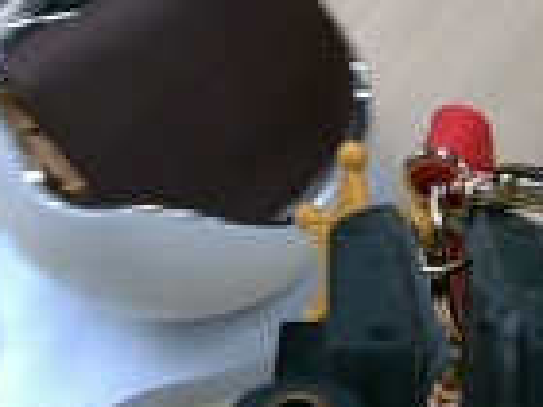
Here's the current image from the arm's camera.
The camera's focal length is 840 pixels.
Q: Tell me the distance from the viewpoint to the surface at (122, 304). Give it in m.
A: 0.27 metres.
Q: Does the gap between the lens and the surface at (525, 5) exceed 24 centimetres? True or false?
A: True.
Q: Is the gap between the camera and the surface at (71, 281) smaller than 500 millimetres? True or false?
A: True.
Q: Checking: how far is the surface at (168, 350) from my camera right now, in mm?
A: 303 millimetres.
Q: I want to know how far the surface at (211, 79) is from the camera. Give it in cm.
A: 27 centimetres.
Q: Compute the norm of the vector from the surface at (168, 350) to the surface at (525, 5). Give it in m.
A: 0.28 metres.
